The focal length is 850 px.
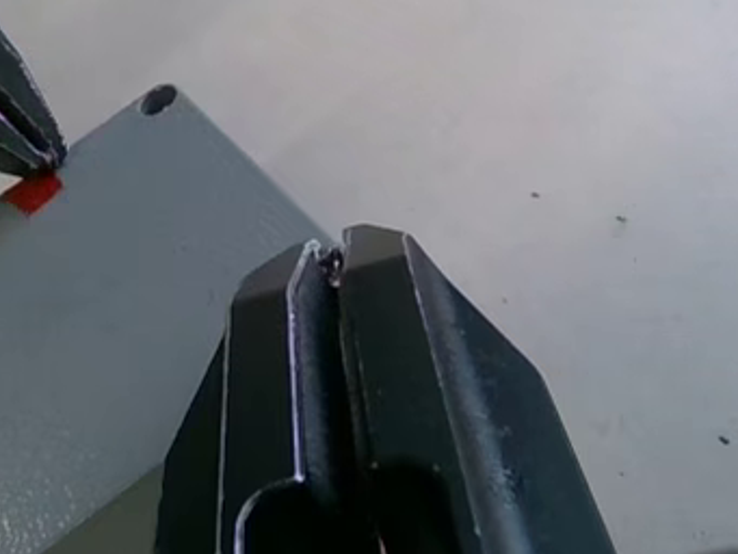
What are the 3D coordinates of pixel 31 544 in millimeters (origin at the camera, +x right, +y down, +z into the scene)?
(-40, 32, 99)

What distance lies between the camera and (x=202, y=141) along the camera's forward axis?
0.449 feet

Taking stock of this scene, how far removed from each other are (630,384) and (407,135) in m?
0.082

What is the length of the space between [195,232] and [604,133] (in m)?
0.115

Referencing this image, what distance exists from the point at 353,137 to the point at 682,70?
81mm

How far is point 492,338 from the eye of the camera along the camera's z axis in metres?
0.077

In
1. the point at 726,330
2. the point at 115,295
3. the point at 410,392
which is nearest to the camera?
the point at 410,392

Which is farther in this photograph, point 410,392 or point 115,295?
point 115,295

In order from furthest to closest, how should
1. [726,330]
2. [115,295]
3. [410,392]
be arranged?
[726,330] → [115,295] → [410,392]

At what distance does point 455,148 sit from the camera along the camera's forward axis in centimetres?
20.3

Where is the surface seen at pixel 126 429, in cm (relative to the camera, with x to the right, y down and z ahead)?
(-3.0, 1.9, 10.3)

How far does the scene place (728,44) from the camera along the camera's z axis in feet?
0.700

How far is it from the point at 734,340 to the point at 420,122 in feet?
0.288

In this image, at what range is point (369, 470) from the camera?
0.066 meters

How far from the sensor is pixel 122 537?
0.343 feet

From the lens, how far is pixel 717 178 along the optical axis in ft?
0.617

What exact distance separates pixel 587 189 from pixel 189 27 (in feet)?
0.441

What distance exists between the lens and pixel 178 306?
114mm

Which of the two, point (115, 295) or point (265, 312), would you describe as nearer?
point (265, 312)

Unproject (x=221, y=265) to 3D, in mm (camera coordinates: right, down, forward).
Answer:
(-21, -2, 118)

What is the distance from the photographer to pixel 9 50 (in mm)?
150

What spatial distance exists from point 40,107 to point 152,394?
7.2cm

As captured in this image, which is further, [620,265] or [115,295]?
[620,265]
